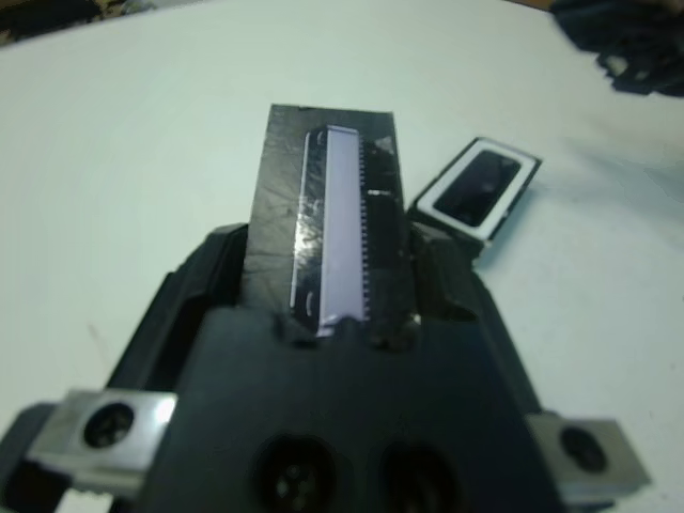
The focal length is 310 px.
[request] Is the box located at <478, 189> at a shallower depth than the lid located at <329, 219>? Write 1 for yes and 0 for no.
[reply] 0
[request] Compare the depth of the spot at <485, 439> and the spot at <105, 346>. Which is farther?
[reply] That's the spot at <105, 346>.
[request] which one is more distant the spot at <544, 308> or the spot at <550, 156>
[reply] The spot at <550, 156> sits farther back.
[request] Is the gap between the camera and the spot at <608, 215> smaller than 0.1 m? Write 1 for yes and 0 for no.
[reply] 0
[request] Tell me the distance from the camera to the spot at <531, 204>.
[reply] It's about 0.216 m away.
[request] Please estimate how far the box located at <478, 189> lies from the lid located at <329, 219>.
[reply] It comes to 0.135 m.
